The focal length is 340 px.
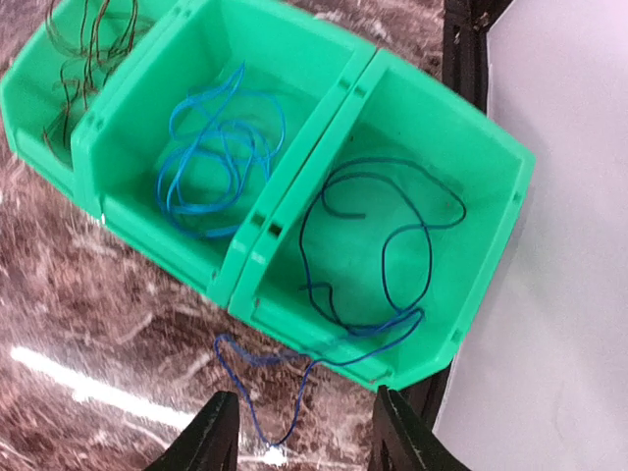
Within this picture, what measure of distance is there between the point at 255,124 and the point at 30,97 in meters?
0.19

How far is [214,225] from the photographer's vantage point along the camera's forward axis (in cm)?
23.4

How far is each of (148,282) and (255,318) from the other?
9.6 cm

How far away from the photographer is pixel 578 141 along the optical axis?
6.79 inches

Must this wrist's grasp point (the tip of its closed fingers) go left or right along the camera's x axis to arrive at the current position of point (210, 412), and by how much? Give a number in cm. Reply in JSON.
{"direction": "left", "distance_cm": 2.5}

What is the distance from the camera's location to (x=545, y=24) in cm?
20.8

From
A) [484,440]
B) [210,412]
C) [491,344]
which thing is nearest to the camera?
[210,412]

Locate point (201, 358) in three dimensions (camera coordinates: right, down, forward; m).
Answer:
(-0.077, 0.091, 0.231)

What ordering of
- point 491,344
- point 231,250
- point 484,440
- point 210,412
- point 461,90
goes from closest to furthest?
1. point 210,412
2. point 231,250
3. point 484,440
4. point 491,344
5. point 461,90

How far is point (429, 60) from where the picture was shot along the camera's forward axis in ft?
0.85

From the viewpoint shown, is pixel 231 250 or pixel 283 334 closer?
pixel 231 250

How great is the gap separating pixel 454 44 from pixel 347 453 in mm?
398

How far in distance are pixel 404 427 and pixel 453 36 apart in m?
0.36

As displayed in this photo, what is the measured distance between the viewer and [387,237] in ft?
0.80

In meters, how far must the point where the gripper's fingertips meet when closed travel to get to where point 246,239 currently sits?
0.09

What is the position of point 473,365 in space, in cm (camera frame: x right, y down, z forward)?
(14.4, 11.0, 24.8)

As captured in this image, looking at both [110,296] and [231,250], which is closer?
[231,250]

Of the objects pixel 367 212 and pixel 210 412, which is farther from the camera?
pixel 367 212

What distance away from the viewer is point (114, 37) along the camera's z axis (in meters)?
0.24

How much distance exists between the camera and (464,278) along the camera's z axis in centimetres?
17.9

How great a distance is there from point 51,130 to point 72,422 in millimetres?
262

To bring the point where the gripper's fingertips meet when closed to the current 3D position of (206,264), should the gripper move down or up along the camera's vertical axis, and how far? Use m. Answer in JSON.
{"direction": "up", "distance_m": 0.035}

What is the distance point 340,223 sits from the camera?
24.2 centimetres

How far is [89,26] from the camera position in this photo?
0.20 meters

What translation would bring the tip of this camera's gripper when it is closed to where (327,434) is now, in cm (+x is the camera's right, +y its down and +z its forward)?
(1.7, 10.1, 13.6)

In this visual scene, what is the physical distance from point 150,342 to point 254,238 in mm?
141

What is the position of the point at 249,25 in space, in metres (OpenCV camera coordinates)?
(-0.037, -0.143, 0.195)
